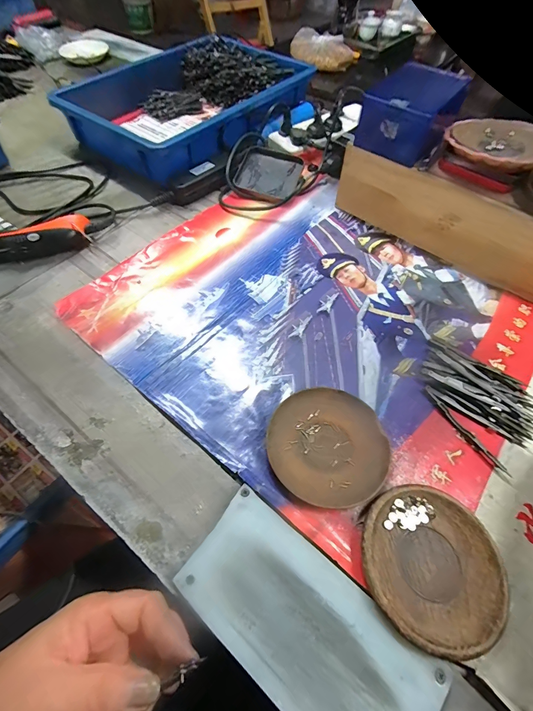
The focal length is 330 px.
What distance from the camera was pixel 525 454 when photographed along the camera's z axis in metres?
0.33

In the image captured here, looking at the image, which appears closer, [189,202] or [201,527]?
[201,527]

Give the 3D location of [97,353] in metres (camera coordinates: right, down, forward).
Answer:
(-0.197, -0.003, 0.388)

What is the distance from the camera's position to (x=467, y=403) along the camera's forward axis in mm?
352

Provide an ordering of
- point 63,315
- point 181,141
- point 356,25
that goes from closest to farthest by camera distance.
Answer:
point 63,315 < point 181,141 < point 356,25

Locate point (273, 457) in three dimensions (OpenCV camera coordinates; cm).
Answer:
(0.7, 9.7, 31.6)

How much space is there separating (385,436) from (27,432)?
360mm

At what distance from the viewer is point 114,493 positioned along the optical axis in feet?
1.00

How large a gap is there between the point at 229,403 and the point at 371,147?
14.73 inches

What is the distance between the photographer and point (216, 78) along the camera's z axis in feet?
2.22

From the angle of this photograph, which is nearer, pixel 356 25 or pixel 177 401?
pixel 177 401

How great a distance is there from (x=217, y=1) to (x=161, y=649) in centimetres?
245.9

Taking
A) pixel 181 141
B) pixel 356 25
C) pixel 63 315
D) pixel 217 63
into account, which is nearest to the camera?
pixel 63 315

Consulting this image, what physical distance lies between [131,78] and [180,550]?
793 millimetres

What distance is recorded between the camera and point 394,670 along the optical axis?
23.9 centimetres

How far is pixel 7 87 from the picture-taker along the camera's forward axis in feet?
2.36

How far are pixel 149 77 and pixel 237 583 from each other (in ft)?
2.77

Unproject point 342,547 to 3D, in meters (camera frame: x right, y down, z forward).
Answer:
(0.064, 0.162, 0.281)

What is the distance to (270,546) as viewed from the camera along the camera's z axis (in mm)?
278

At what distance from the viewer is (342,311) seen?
1.405 ft

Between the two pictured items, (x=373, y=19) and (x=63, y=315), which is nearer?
(x=63, y=315)

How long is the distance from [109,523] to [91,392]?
5.44 inches

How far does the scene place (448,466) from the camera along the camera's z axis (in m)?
0.33
